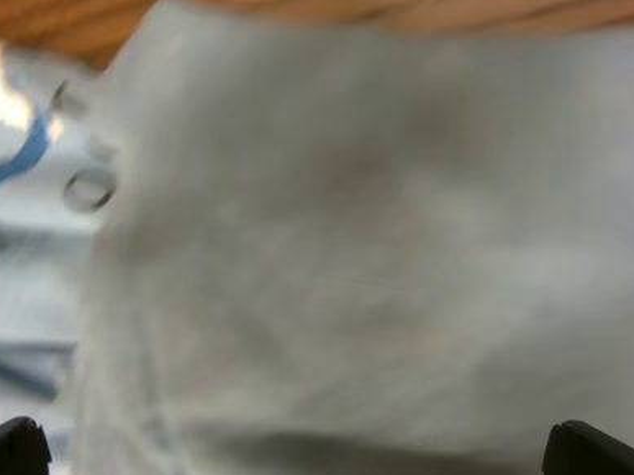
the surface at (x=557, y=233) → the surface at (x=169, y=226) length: 11.2 cm
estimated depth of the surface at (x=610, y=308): 15.2 cm
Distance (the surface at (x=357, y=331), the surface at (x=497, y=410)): 5.0 cm
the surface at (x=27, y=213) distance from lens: 16.7 cm
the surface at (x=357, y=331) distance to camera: 16.3 cm
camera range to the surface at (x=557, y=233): 14.9 cm
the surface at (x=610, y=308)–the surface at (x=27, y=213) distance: 17.9 cm
